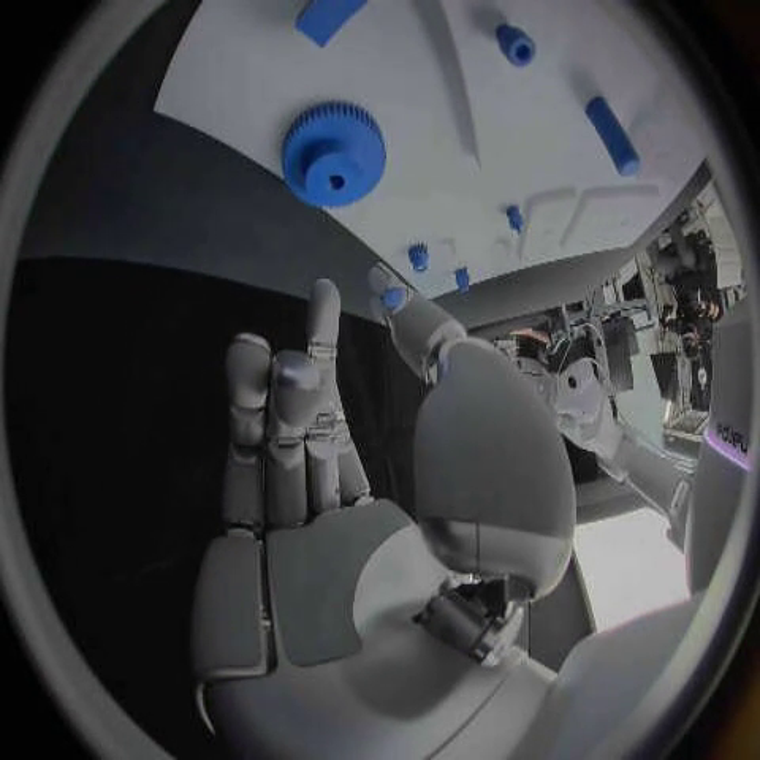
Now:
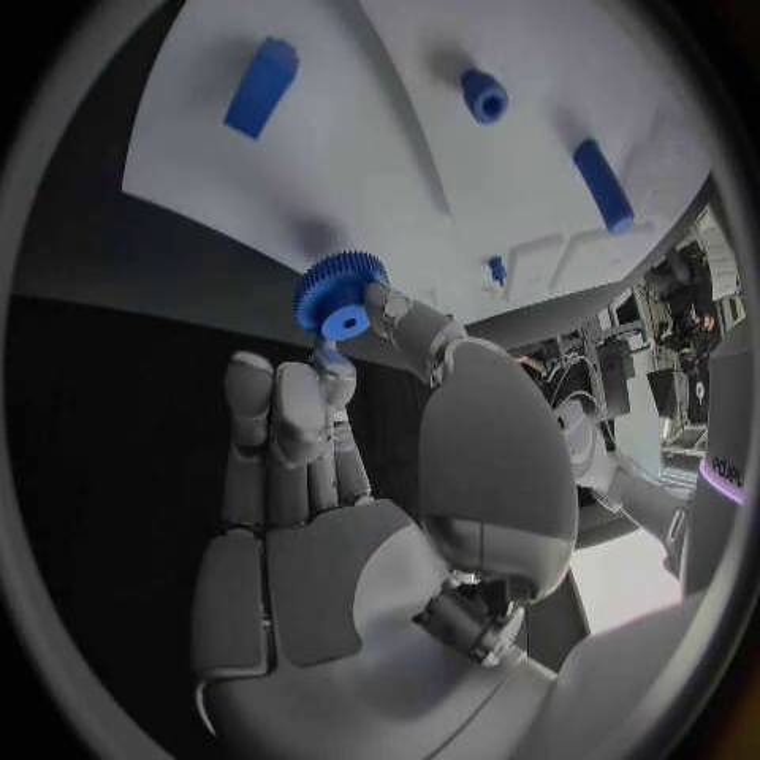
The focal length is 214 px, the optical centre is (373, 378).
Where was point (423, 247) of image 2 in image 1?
[448, 190]
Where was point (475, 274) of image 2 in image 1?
[493, 223]
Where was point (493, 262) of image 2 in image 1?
[510, 210]
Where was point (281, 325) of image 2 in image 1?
[298, 276]
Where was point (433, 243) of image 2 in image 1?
[457, 186]
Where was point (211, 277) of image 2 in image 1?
[234, 218]
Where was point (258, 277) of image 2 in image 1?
[283, 218]
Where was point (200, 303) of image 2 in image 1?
[218, 250]
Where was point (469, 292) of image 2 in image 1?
[485, 243]
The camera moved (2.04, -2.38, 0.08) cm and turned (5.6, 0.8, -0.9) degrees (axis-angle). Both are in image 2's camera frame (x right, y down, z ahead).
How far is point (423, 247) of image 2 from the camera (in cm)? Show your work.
Same point in image 1: (448, 190)
Lens distortion: too large to triangulate
Depth ≈ 14.9 cm
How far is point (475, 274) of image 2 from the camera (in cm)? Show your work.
Same point in image 1: (493, 223)
Lens distortion: too large to triangulate
Depth ≈ 19.2 cm
